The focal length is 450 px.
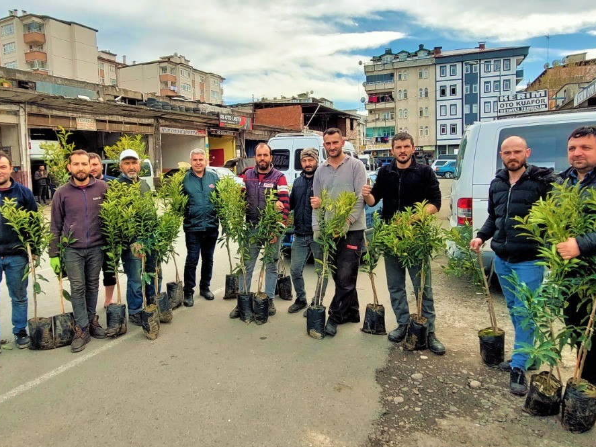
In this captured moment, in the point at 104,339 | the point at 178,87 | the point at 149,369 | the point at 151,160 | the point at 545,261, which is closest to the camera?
the point at 545,261

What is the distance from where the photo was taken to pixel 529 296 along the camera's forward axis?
3.29 meters

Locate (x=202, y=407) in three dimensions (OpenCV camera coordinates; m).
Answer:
(-0.75, 1.43, 3.53)

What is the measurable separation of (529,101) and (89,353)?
61.2 ft

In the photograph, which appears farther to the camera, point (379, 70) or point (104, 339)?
point (379, 70)

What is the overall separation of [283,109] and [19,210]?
36.3 m

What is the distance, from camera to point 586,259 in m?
3.10

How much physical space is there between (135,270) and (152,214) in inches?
30.9

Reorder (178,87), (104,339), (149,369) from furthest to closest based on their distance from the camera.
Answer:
(178,87), (104,339), (149,369)

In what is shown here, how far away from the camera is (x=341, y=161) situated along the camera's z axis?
202 inches

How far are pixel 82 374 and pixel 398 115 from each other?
65.8m

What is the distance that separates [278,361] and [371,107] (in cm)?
6803

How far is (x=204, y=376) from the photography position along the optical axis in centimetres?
409

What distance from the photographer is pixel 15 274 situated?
4.71m

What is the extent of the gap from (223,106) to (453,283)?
2814 cm

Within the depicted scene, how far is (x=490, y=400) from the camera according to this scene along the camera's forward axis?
367 cm

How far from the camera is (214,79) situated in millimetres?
72821

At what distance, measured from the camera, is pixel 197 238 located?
6186 mm

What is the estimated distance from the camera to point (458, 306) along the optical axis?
6102mm

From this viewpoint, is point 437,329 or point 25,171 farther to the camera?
point 25,171

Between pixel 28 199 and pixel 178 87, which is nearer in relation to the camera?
pixel 28 199

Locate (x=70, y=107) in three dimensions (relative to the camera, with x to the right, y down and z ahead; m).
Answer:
(-10.00, -5.12, 19.42)

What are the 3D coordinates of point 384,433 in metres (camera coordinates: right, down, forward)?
(0.60, 1.47, 3.22)
